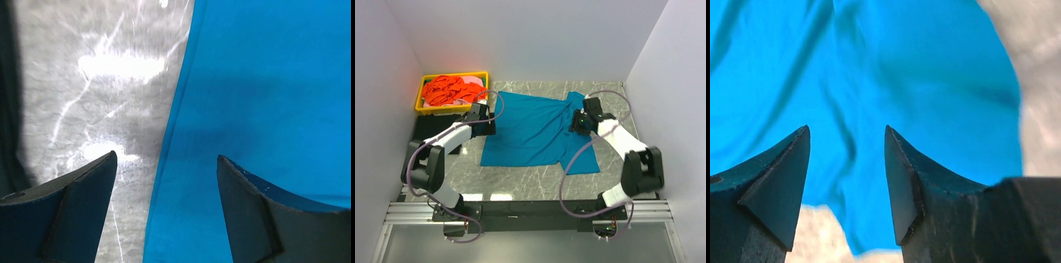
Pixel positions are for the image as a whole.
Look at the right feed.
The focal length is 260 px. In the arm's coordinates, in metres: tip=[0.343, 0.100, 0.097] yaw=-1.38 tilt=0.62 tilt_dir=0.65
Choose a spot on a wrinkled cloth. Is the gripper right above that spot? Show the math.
Wrinkled cloth: pixel (836, 42)
Where the gripper would land: (880, 92)
Gap right in the image ≈ -0.039 m
Gap up in the image ≈ 0.042 m
Image right, in the arm's axes = (cos(yaw), sin(yaw)) = (cos(-1.38), sin(-1.38)) = (0.190, -0.982)
Image up, in the arm's axes = (-sin(yaw), cos(yaw)) = (0.982, 0.190)
Move = gap right * image right + gap up * image up = -0.039 * (0.190, -0.982) + 0.042 * (0.982, 0.190) = (0.034, 0.046) m
Target = tip + move = (0.343, 0.100) + (0.034, 0.046) = (0.377, 0.146) m
Distance to move = sqrt(0.034^2 + 0.046^2) = 0.057 m
Lined up (within 0.02 m)? 0.057 >= 0.02, so no
